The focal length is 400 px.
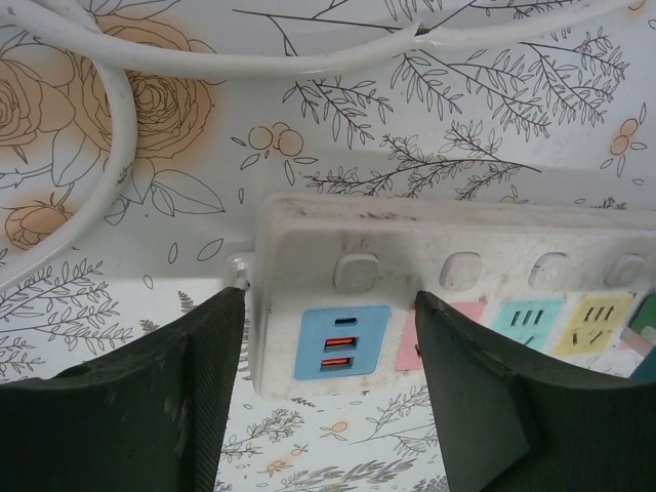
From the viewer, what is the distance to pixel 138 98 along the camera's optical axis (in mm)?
123

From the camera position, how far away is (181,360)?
0.087 m

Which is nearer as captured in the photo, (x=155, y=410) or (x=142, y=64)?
(x=155, y=410)

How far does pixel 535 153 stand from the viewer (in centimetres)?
17.0

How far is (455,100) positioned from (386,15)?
4.1cm

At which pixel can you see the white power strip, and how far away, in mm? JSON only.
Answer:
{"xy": [461, 241], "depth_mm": 143}

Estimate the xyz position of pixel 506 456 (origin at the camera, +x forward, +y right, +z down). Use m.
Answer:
(0.071, 0.033, 0.038)

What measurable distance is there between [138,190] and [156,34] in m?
0.049

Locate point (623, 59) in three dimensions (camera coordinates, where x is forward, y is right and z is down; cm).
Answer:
(16.0, 12.0, -7.5)

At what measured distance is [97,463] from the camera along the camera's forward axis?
0.061m

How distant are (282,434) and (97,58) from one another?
0.188 metres

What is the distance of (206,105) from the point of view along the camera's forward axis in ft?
0.421

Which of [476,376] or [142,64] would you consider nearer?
[476,376]

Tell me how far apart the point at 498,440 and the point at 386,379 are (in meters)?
0.096

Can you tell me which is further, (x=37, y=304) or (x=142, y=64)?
(x=37, y=304)

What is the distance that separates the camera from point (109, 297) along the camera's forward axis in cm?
15.1

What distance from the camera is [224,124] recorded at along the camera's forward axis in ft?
0.435

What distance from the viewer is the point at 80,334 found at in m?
0.155
